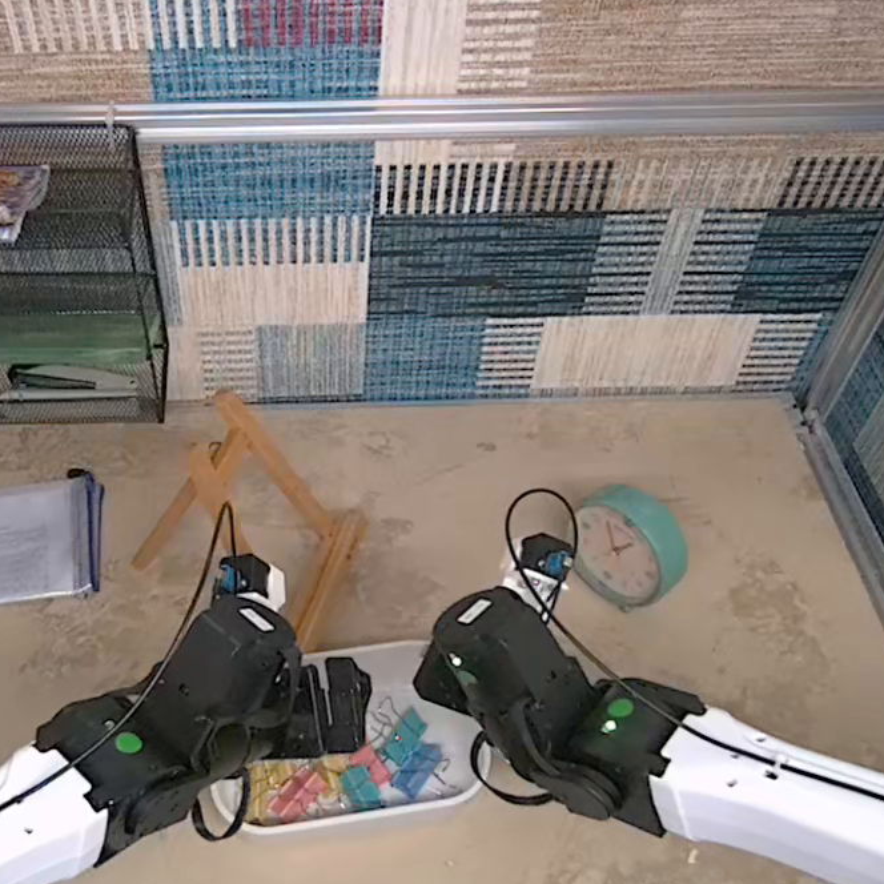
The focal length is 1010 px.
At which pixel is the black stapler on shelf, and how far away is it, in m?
(31, 377), 1.129 m
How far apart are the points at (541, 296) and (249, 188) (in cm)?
35.8
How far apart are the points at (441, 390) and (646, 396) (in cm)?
25.6
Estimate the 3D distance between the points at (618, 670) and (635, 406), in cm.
38.4
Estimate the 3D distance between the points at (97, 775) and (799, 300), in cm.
98.6
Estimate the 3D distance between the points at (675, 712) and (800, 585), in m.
0.560
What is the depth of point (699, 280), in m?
1.139
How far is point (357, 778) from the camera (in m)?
0.902
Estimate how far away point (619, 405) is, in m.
1.239
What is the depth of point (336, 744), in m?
0.719
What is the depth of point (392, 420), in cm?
122.0
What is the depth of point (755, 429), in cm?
121.3
